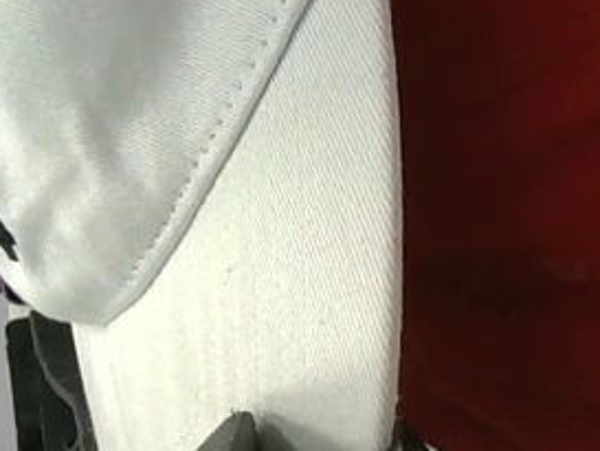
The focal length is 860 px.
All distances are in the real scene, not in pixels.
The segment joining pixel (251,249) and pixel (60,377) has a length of 194 mm.
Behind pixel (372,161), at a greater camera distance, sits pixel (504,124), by 24 mm.
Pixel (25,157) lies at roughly 155 mm from the camera.
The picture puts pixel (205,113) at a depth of 140 mm.
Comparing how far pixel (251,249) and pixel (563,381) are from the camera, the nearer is pixel (251,249).
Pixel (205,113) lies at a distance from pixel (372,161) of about 30 mm.
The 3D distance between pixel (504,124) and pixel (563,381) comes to 52 mm.
